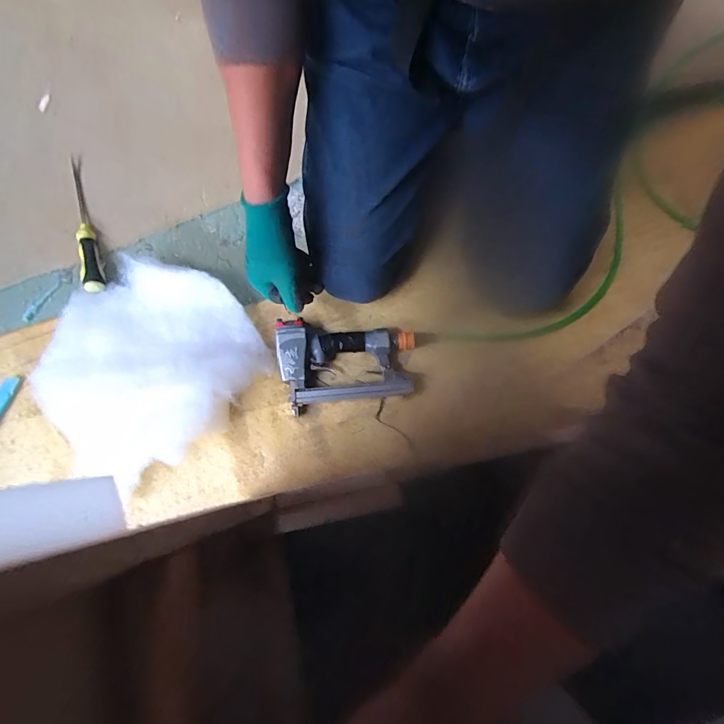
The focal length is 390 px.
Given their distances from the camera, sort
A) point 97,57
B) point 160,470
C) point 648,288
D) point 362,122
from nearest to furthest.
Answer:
1. point 362,122
2. point 160,470
3. point 648,288
4. point 97,57

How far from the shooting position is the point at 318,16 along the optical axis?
398 mm

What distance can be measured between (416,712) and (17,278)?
79.0cm

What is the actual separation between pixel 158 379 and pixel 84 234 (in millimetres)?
279

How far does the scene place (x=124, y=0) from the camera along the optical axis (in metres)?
0.72

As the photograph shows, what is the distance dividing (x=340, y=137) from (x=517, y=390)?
0.41 m

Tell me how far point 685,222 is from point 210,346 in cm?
80.8

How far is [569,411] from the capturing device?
0.57 m

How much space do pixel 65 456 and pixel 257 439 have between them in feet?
0.94

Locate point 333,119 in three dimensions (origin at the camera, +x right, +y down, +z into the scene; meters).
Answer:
(-0.033, -0.281, 0.456)

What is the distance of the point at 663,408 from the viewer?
20.0cm

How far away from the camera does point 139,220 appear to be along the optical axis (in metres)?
0.66

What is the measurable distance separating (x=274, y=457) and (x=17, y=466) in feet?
1.21

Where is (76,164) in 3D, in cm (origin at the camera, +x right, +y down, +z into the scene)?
(-48.0, -33.1, 66.2)

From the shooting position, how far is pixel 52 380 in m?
0.56

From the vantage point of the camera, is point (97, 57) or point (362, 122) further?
point (97, 57)

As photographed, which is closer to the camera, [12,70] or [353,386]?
[353,386]

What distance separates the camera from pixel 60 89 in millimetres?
702

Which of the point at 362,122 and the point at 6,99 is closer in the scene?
the point at 362,122

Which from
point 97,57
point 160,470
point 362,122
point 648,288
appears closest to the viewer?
point 362,122

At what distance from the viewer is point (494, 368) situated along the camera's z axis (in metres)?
0.60

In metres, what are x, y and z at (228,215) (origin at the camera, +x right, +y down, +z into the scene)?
(-0.226, -0.247, 0.667)

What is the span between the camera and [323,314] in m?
0.64
